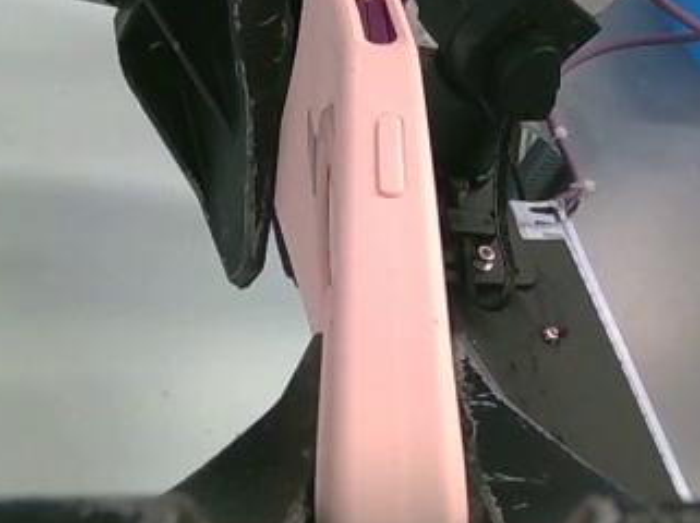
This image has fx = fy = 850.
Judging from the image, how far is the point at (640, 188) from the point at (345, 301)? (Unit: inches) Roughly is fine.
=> Roughly 21 inches.
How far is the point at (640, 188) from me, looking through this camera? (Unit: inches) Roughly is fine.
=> Roughly 23 inches.
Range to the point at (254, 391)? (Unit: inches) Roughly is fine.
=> Roughly 15 inches.
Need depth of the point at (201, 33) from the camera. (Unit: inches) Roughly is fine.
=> Roughly 9 inches.
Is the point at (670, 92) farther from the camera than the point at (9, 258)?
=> Yes.
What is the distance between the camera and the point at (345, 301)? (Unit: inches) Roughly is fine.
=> Roughly 4 inches.
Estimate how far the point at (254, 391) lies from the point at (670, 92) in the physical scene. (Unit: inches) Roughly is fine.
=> Roughly 19 inches.
